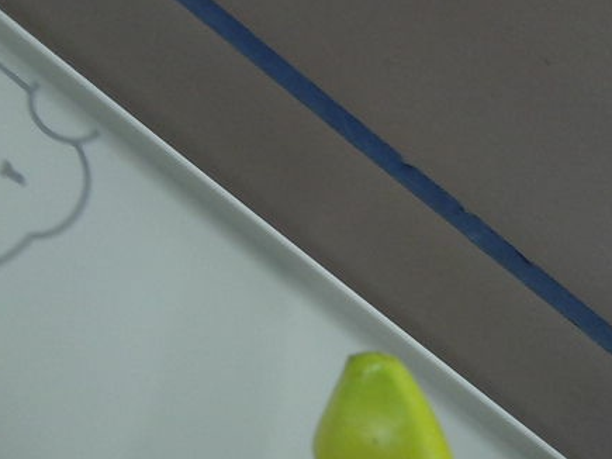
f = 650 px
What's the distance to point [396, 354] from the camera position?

259 millimetres

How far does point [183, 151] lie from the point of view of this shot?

263 millimetres

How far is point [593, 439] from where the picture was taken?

266 millimetres

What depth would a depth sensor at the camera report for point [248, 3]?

275 millimetres

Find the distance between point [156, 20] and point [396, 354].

166 millimetres

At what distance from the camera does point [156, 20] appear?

269 millimetres

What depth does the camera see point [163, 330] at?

251 millimetres

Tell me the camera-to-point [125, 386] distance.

246 millimetres

